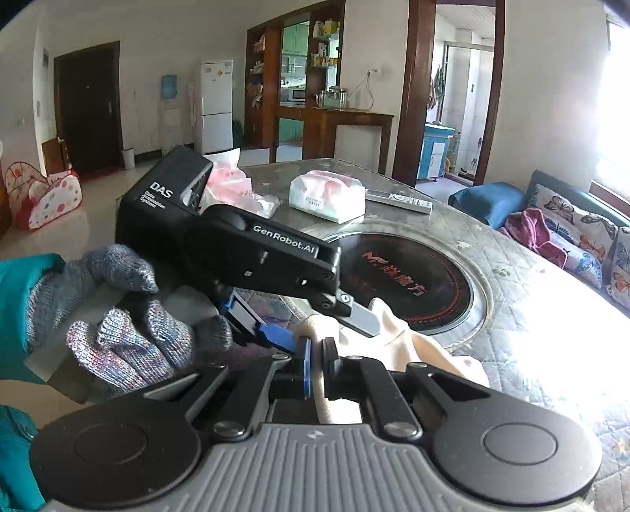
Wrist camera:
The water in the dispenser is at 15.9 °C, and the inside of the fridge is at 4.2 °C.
What's the 3D distance the remote near 398,199 to point 300,99, in meters?
4.30 m.
What's farther from the viewpoint: point 493,207 or the remote near 398,199?
Point 493,207.
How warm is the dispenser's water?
15.9 °C
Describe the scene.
A black robotic gripper holds a pale cloth over a large table with a dark panel in it, while gloved hands are at the left. Tissue packs and a remote-like object lie on the table. Behind it are a white fridge, a water dispenser, doorways and a blue sofa with patterned cushions.
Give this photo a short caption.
Gripper working over a living room table
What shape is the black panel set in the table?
Round
How far away from the viewer does point 367,105 sit, in meters?
2.31 m.
What is the depth separation between point 338,148 and point 300,99, the farther of the two, in meters?
1.37 m.
